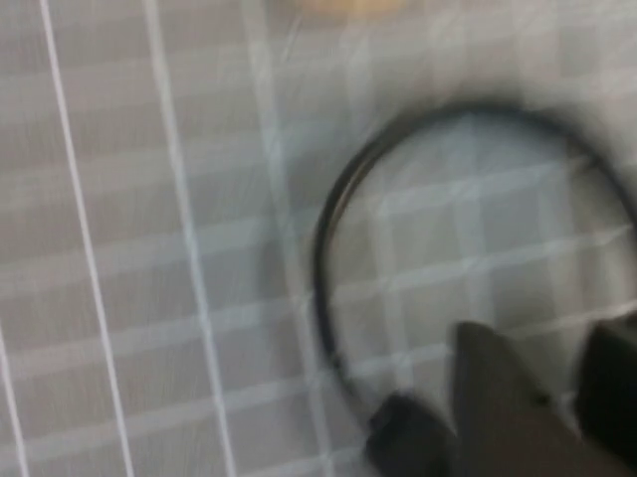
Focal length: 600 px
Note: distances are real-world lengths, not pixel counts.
The spot at pixel <327, 375> to the spot at pixel <457, 145>, how far? 0.148 m
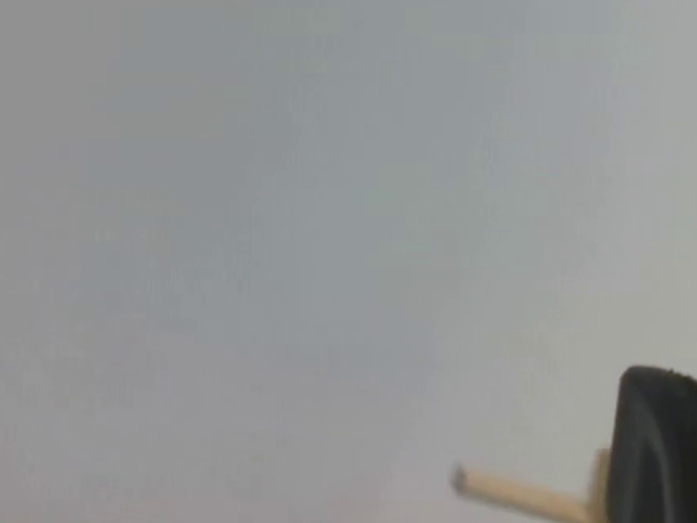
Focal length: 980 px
The spot at pixel <540, 29> to the spot at pixel <409, 140>, how far? 0.072 m
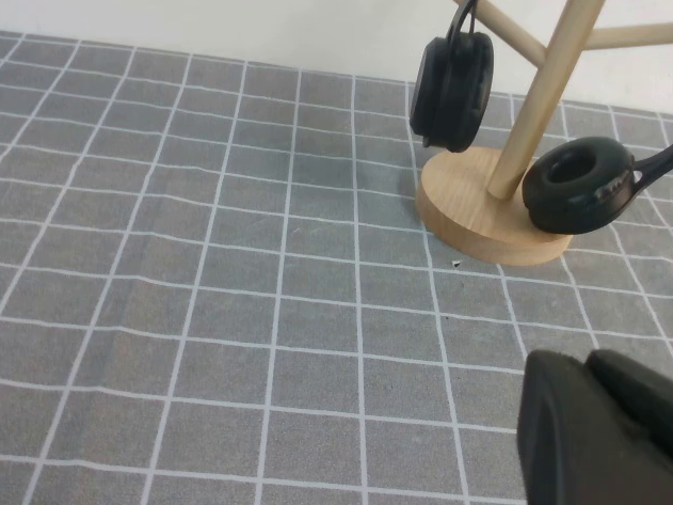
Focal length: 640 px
The spot at pixel <339, 300> to the headphones near <579, 188>, how far? 0.170 m
